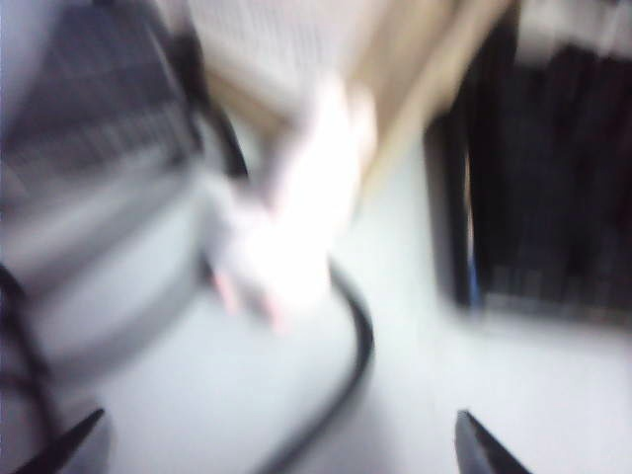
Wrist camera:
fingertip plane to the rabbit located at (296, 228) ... 5 cm
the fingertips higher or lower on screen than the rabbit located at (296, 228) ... lower
